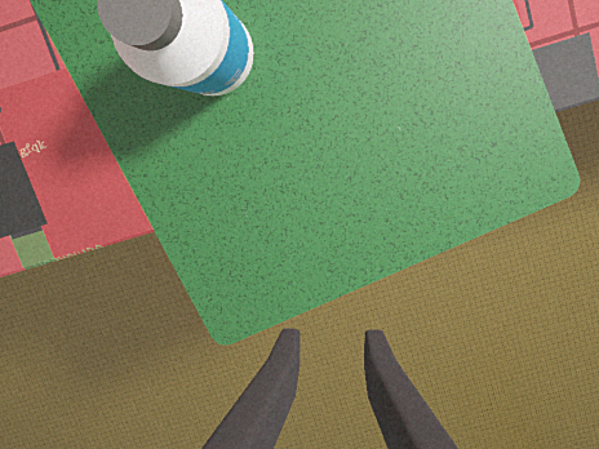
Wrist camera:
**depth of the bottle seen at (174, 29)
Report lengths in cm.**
18.3

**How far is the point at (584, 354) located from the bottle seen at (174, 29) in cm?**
140.2

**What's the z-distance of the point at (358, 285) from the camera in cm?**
30.9

